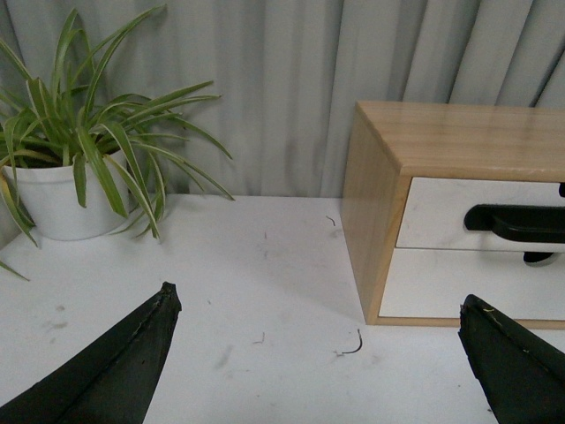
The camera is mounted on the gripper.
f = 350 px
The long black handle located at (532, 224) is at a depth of 0.321 meters.
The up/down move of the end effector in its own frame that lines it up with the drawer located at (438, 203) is 0.087 meters down.
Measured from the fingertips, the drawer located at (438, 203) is 0.274 meters away.
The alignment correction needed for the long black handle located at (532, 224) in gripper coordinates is 0.222 meters to the right and 0.097 meters down.
